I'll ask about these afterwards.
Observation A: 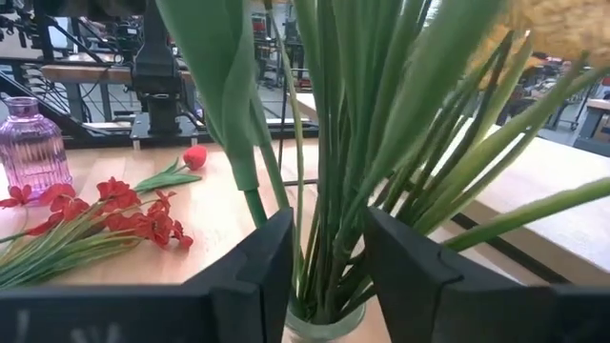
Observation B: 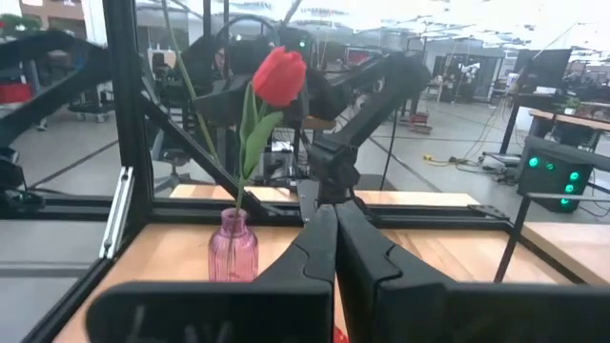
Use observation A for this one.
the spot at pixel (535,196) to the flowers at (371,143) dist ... 0.140 metres
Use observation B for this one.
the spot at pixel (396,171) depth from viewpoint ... 3.375 metres
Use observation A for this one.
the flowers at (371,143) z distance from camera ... 0.105 metres
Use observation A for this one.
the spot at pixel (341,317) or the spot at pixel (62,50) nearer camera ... the spot at pixel (341,317)
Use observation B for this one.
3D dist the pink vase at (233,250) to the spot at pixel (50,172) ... 3.195 metres
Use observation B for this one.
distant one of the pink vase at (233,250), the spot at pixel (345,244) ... the pink vase at (233,250)
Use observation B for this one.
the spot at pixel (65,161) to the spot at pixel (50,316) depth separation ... 2.629 metres
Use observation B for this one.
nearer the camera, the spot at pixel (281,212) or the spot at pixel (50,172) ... the spot at pixel (281,212)
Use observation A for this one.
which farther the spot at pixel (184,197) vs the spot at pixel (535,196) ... the spot at pixel (184,197)
